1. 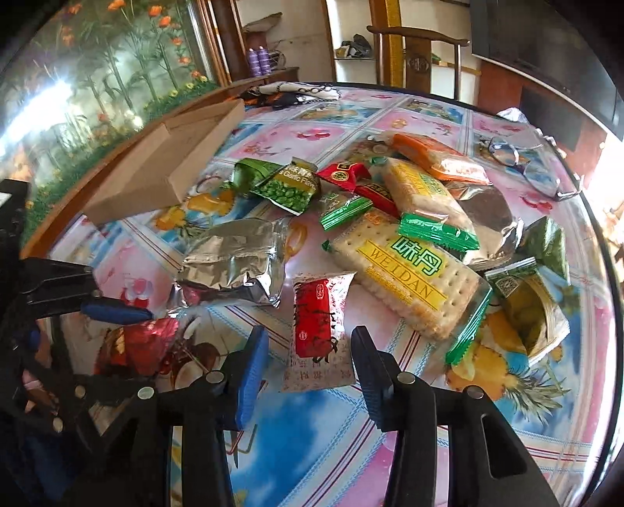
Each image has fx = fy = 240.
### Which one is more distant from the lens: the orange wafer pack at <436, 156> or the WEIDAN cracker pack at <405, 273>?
Of the orange wafer pack at <436, 156> and the WEIDAN cracker pack at <405, 273>, the camera is farther from the orange wafer pack.

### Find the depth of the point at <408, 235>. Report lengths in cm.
Relative to the camera, the point at <408, 235> sits at a depth of 12.6 centimetres.

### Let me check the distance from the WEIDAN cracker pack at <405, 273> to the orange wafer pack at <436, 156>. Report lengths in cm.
The WEIDAN cracker pack at <405, 273> and the orange wafer pack at <436, 156> sit about 11.7 centimetres from each other.

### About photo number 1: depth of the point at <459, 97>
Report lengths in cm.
The distance from the camera to the point at <459, 97> is 68.8 centimetres.

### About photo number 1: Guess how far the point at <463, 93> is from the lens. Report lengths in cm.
Judging by eye, the point at <463, 93> is 93.1 centimetres from the camera.

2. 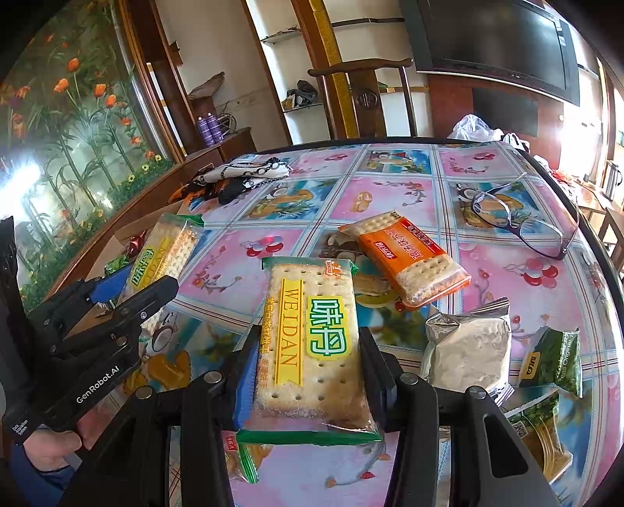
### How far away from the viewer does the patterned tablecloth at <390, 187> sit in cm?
The camera is separated from the patterned tablecloth at <390, 187> by 31.0 centimetres.

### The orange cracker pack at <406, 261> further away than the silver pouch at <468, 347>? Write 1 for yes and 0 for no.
1

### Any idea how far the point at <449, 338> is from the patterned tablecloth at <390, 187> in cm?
The Euclidean distance from the point at <449, 338> to the patterned tablecloth at <390, 187> measures 24.5 centimetres.

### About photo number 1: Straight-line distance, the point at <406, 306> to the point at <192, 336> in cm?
The straight-line distance between the point at <406, 306> and the point at <192, 336> is 12.9 centimetres.

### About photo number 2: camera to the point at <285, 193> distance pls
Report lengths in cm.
Relative to the camera, the point at <285, 193> sits at a depth of 37.9 centimetres.

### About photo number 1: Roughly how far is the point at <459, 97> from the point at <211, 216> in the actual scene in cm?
The straight-line distance between the point at <459, 97> and the point at <211, 216> is 114.1 centimetres.

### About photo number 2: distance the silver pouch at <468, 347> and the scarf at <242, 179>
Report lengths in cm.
The 3D distance between the silver pouch at <468, 347> and the scarf at <242, 179> comes to 42.9 centimetres.

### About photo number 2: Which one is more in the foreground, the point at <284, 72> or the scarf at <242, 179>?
In the depth comparison of the point at <284, 72> and the scarf at <242, 179>, the closer one is the scarf at <242, 179>.

